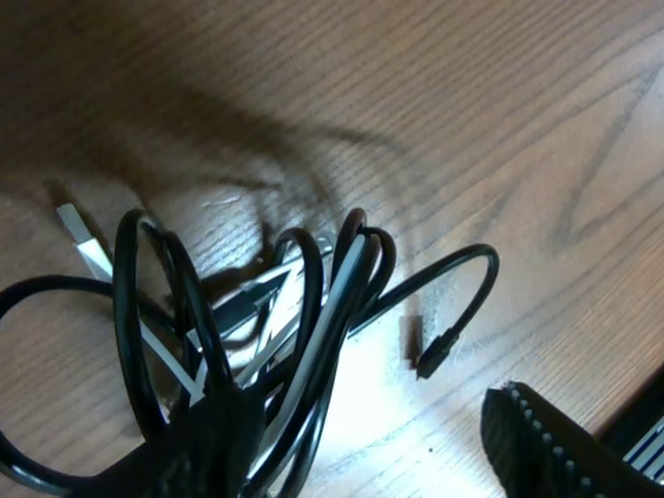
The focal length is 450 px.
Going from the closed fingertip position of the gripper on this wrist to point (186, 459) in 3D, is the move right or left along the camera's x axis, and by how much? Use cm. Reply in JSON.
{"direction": "left", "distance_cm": 2.9}

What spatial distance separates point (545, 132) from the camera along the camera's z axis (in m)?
0.207

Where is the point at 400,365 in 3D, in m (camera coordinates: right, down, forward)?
(0.033, 0.057, 0.215)

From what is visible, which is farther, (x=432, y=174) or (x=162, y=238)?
(x=432, y=174)

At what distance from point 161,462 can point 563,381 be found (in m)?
0.264

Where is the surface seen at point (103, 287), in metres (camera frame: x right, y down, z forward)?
(-0.077, 0.013, 0.159)

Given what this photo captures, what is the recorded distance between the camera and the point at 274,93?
0.533 feet

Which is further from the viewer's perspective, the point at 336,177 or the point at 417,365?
the point at 417,365

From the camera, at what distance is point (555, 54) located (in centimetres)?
19.7

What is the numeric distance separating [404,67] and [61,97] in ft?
0.386

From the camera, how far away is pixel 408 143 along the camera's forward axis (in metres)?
0.184

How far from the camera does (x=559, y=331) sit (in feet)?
0.816

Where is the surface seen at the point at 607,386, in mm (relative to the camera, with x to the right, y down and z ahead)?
(183, 92, 281)

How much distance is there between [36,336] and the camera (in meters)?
0.159

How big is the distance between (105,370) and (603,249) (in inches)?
9.92

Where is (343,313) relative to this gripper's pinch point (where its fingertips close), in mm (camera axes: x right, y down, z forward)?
(-5, -19, 10)

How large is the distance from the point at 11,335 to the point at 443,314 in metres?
0.170

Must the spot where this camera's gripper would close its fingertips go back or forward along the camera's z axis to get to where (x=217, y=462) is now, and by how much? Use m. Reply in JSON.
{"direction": "back", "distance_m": 0.030}

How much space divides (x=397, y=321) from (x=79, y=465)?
0.449 feet

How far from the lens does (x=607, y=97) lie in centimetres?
21.4

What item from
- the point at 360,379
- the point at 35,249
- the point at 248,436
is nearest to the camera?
the point at 248,436

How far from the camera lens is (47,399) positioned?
0.545 ft

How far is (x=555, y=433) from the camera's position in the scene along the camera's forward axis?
6.7 cm

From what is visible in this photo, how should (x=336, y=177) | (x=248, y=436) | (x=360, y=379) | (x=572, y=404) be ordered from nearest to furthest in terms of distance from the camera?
(x=248, y=436) → (x=336, y=177) → (x=360, y=379) → (x=572, y=404)

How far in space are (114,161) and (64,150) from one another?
0.014 m

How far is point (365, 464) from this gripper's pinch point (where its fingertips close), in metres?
0.151

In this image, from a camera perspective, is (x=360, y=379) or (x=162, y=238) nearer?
(x=162, y=238)
